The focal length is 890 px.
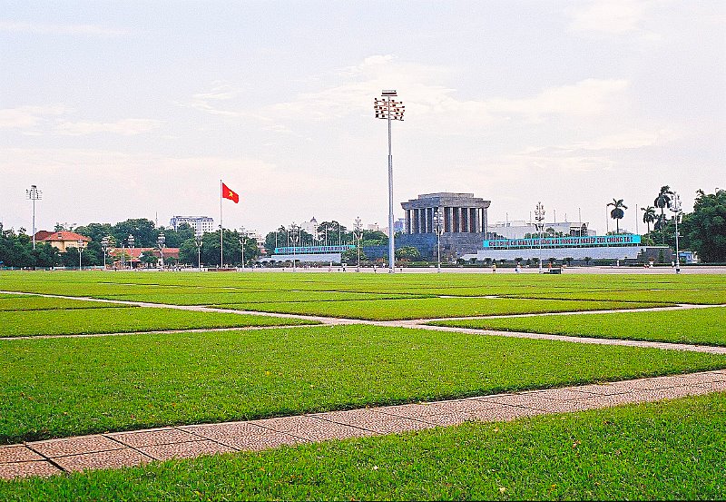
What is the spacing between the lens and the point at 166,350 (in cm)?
1725

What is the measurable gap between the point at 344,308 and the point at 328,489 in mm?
23800

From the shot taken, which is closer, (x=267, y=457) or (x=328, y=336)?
(x=267, y=457)

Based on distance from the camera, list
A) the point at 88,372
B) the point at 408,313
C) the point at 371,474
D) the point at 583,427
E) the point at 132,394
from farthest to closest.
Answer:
the point at 408,313 > the point at 88,372 > the point at 132,394 > the point at 583,427 > the point at 371,474

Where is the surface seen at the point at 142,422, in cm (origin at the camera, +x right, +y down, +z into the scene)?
(-247, 192, 999)

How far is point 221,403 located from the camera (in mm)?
11141

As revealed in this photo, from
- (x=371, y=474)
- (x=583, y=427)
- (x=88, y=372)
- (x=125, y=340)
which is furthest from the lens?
(x=125, y=340)

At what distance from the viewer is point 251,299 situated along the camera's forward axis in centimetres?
3884

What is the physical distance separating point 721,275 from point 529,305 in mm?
47427

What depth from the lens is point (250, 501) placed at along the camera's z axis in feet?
22.6

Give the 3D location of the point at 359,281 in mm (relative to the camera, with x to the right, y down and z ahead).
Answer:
(-236, 2296, 66312)

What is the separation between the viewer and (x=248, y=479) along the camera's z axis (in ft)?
24.5

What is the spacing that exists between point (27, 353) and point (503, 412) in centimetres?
1012

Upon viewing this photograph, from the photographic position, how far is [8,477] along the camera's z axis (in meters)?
7.80

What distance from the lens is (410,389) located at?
12133 mm

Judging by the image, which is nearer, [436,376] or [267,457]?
[267,457]

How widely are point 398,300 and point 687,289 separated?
684 inches

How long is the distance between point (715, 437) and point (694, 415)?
1.18 m

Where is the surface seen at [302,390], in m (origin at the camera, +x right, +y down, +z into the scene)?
(-0.82, 1.90, 12.09)

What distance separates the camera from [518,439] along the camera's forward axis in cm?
888

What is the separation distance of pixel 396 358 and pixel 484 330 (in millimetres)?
6442

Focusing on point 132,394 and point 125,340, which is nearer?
point 132,394

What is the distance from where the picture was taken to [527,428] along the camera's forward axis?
9438mm
